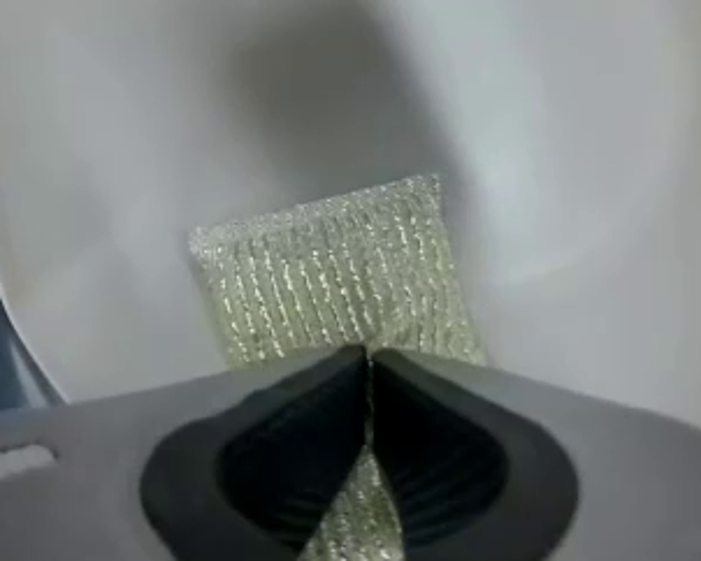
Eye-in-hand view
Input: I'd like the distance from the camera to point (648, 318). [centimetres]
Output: 11.1 cm.
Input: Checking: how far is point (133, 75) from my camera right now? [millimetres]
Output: 113 mm.
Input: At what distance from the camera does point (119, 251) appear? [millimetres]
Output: 145 mm.
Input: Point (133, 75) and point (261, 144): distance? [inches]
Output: 2.6 in.
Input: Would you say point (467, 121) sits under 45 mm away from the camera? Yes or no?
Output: No.
